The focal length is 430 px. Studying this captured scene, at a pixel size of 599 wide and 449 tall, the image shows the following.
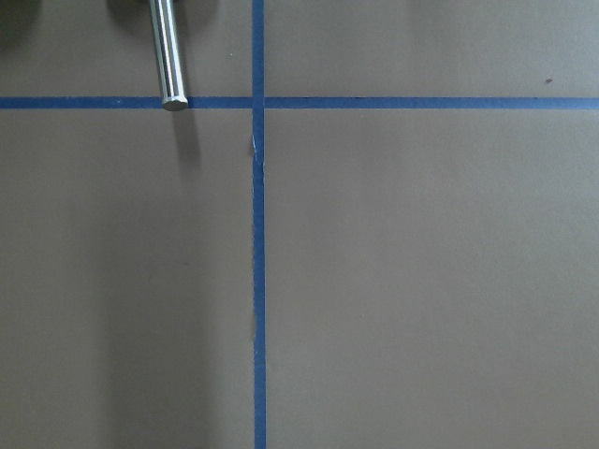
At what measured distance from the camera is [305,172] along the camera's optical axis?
1.215 ft

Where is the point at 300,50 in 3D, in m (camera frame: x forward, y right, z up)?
(0.371, 0.000, 0.148)

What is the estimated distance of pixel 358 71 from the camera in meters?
0.373

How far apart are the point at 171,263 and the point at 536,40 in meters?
0.372

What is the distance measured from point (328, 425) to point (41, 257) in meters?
0.281

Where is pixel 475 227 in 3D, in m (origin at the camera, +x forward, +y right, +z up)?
(0.376, 0.152, -0.004)

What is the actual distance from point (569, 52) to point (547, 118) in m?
0.062

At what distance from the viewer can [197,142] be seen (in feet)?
1.204

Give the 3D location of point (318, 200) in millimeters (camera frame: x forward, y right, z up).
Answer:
(371, 15, 19)

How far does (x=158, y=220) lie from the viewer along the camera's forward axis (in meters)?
0.365

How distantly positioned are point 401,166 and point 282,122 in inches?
4.32

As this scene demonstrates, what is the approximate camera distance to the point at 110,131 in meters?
0.364

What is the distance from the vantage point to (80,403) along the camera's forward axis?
362 mm

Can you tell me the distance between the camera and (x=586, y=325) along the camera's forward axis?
380 millimetres

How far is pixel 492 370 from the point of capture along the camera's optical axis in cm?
37.6

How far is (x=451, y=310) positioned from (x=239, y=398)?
19.7 cm

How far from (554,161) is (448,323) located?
0.557 ft

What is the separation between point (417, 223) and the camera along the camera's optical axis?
374mm
